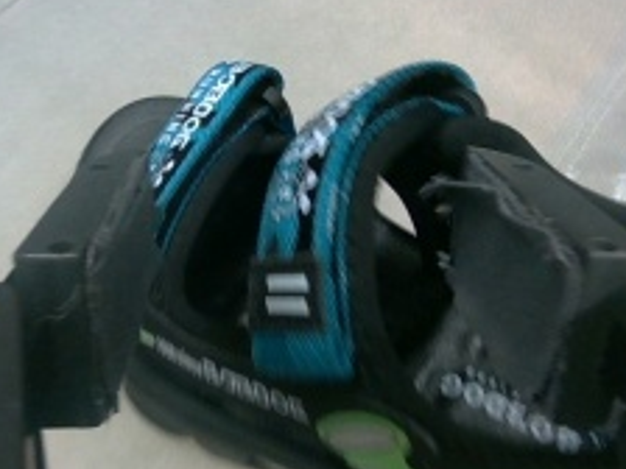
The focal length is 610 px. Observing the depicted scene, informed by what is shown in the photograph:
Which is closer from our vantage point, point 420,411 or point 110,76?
point 420,411

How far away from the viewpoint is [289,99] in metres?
0.22

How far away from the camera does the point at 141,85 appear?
22.0 cm

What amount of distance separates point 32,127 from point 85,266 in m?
0.16

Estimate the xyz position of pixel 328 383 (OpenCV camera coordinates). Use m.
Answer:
(0.003, 0.028, 0.118)

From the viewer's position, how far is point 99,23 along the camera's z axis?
0.761ft

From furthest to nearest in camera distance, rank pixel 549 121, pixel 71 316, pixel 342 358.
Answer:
pixel 549 121 > pixel 342 358 > pixel 71 316

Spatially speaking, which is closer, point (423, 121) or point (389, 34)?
point (423, 121)

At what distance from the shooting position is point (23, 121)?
0.698 feet

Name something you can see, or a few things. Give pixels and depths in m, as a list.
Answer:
- shelf fabric (261, 1): 0.238 m
- sandal (308, 221): 0.116 m

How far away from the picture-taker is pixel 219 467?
0.534 feet

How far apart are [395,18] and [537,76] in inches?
2.26

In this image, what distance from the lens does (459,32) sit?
23.1 centimetres

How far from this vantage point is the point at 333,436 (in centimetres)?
12.1

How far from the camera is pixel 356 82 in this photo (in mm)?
222

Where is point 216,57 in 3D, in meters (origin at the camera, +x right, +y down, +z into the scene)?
(-0.037, -0.068, 0.226)

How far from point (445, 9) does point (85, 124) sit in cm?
14.4

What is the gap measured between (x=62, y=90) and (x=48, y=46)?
0.078ft
